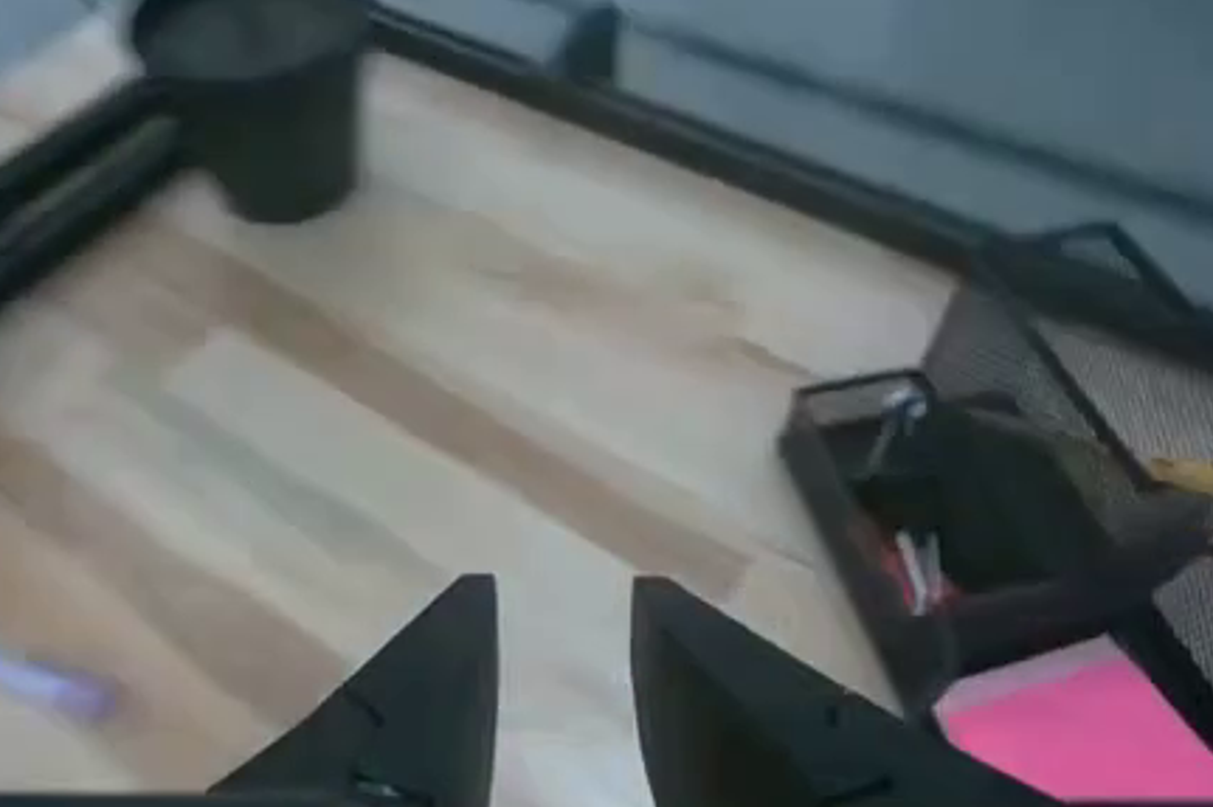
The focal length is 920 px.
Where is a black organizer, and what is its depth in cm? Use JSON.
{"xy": [1059, 406], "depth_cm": 29.2}
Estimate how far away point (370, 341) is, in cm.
43.8
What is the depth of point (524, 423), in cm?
40.5
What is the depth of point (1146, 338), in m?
0.292
